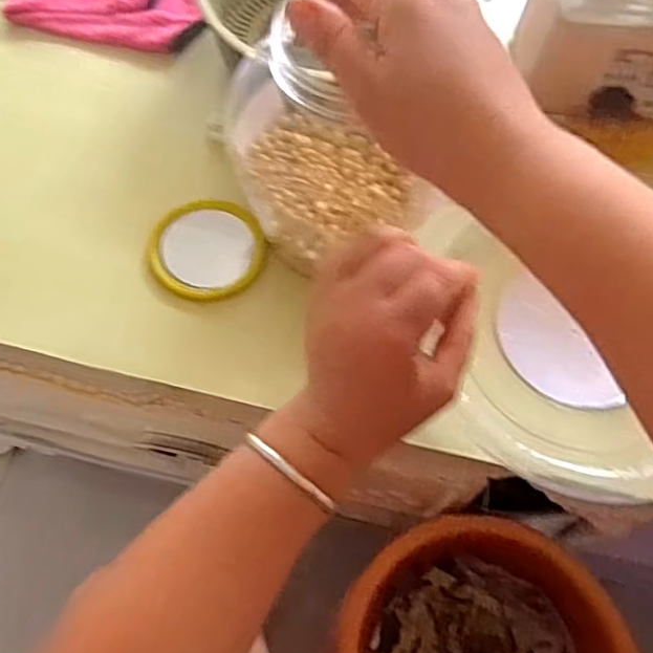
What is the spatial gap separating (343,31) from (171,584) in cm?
26.8

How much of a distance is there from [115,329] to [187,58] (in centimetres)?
25.0

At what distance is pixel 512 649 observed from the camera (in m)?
0.679

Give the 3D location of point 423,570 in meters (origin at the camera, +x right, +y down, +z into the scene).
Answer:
(0.096, 0.240, 0.699)

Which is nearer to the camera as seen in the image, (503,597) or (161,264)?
(161,264)

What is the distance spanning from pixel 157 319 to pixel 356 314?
243 millimetres

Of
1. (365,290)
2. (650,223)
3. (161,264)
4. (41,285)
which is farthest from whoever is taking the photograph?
(41,285)

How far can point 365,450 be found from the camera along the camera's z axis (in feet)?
1.180

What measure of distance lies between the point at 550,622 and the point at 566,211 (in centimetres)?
55.7

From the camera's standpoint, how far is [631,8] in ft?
1.742

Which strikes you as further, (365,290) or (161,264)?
(161,264)

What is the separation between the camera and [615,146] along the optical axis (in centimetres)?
54.5

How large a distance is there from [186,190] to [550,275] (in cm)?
38.8

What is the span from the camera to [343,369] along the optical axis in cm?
34.7

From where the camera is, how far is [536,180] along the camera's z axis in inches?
10.29

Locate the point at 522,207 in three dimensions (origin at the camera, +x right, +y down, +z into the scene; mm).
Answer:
(77, -48, 267)

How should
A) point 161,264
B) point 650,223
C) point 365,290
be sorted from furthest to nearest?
point 161,264
point 365,290
point 650,223

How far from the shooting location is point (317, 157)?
0.479 m

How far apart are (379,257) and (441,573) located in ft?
1.509

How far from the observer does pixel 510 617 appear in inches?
27.05

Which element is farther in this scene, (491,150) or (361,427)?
(361,427)

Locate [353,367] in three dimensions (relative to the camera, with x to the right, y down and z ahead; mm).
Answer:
(13, 20, 344)

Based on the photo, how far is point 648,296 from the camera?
24.6cm
